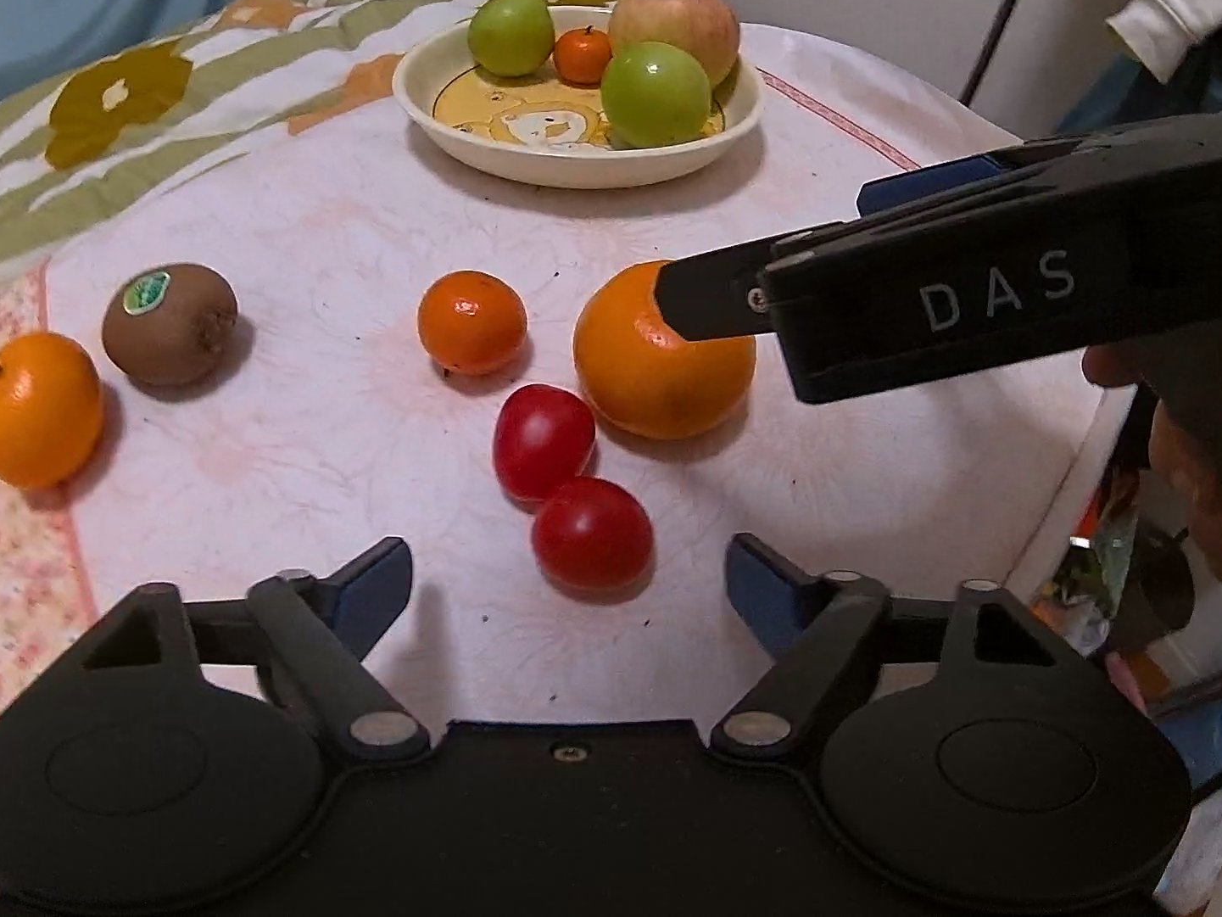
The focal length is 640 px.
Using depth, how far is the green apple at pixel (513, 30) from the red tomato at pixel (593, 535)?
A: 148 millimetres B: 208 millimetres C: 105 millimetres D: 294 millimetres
D

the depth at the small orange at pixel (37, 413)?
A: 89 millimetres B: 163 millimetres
B

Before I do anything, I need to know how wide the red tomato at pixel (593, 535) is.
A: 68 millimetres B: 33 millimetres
B

